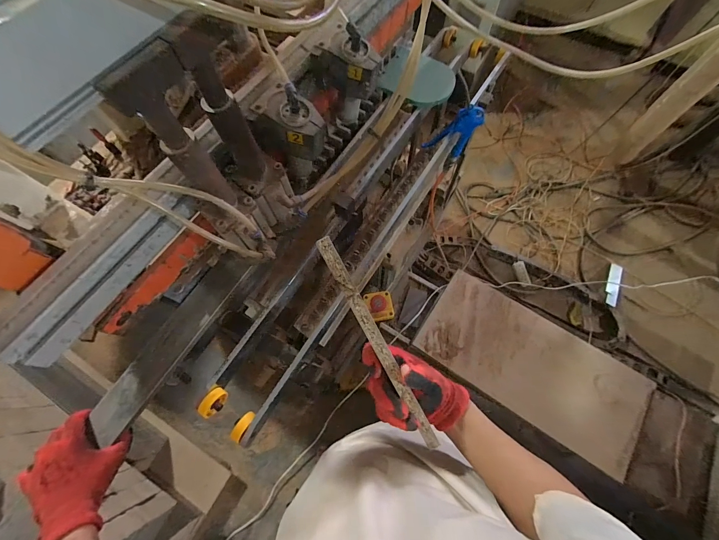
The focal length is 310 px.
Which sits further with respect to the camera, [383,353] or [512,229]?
[512,229]

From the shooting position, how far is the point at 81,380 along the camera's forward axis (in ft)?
4.390

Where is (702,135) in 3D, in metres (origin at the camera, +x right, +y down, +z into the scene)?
(1.653, -0.649, 1.493)

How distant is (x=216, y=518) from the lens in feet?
3.888

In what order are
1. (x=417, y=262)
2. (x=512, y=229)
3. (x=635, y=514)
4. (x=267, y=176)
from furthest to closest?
1. (x=512, y=229)
2. (x=417, y=262)
3. (x=635, y=514)
4. (x=267, y=176)

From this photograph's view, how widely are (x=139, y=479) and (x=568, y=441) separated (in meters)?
1.360

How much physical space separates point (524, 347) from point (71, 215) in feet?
4.111

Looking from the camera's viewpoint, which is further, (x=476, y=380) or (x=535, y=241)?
(x=535, y=241)

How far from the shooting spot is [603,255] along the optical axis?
152.1 centimetres

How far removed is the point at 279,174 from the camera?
44.9 cm

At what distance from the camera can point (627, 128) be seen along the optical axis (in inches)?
63.25

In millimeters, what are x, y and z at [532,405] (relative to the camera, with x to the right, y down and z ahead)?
(614, 481, 1101)

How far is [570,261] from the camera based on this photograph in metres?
1.534

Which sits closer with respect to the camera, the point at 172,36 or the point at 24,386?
the point at 172,36

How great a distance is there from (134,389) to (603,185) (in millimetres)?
2124

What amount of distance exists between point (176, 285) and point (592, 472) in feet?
4.407

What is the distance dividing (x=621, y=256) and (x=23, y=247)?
6.950ft

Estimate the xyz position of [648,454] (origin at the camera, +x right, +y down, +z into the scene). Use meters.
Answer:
(0.918, 0.583, 0.984)

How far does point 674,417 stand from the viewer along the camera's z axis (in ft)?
3.205

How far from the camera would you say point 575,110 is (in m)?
1.716

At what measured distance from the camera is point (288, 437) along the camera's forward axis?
51.56 inches

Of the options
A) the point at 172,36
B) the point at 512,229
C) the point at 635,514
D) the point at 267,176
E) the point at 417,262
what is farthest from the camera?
the point at 512,229

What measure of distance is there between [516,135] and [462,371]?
4.781ft
